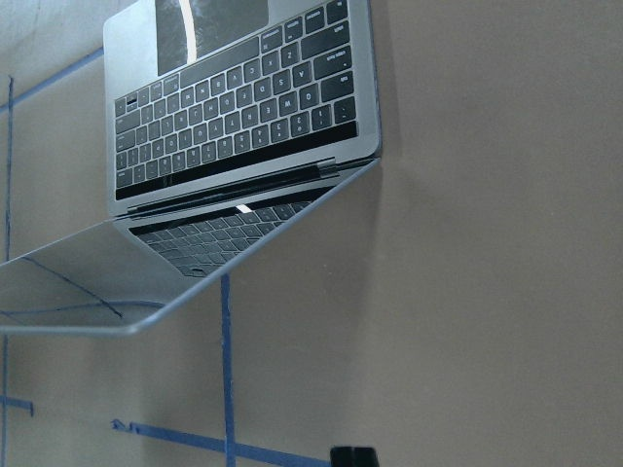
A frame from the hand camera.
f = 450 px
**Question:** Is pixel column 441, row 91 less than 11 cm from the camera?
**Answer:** no

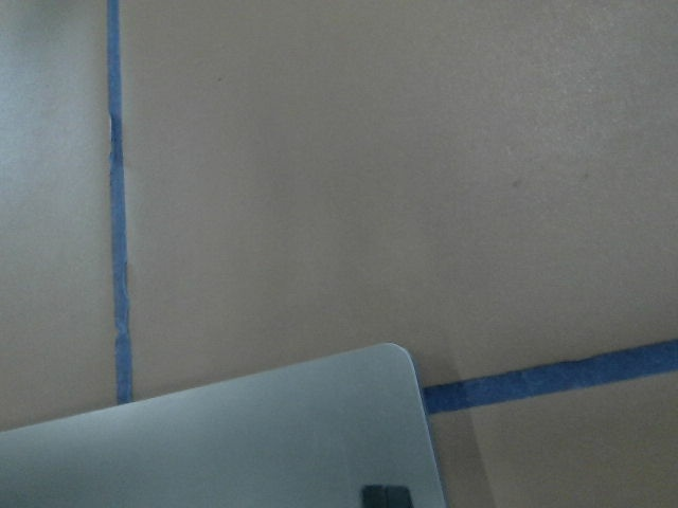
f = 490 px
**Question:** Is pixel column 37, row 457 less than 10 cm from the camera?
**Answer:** no

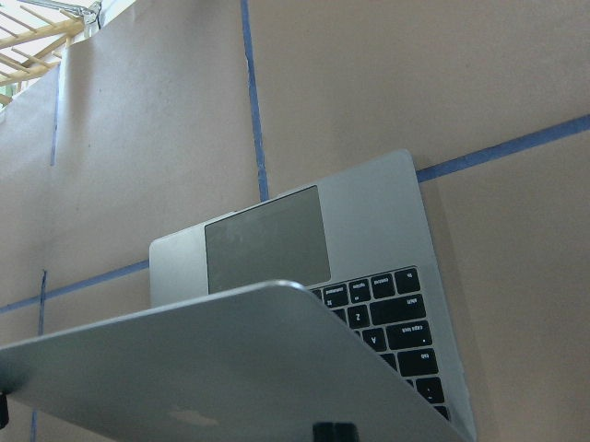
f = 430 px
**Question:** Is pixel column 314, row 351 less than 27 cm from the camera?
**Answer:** yes

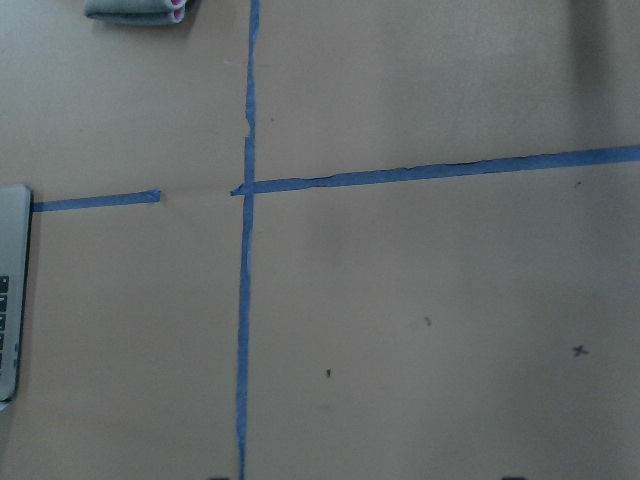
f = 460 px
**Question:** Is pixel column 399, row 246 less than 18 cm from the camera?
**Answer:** no

